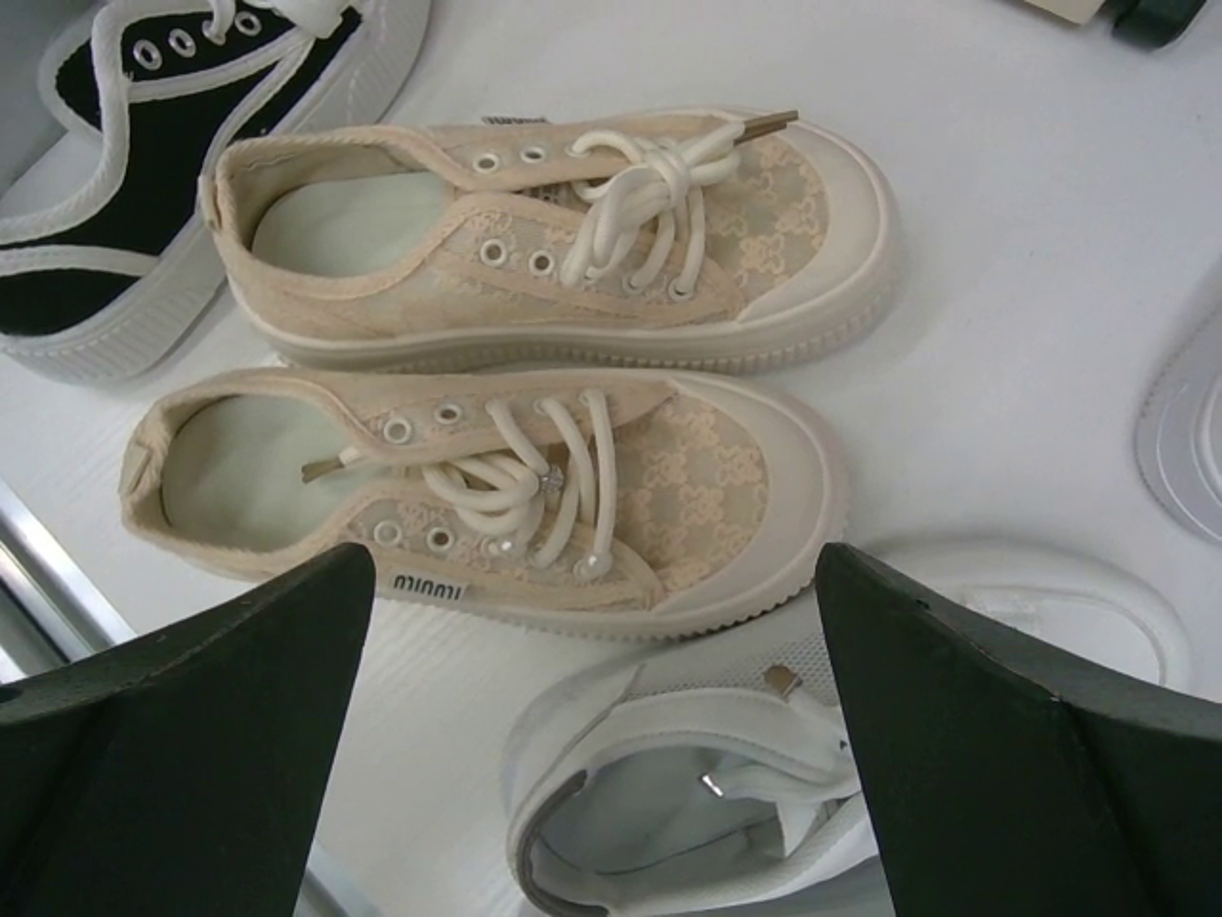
Identify the beige sneaker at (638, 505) and give its position relative to the camera as x, y, z in cm, using the axes x right, y down, z forward.
0.9, 1.3, 24.5
Taking the camera as the origin, where is the shoe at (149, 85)? Express it as x, y, z in cm along x right, y down, z forward.
-15.5, -12.8, 24.9
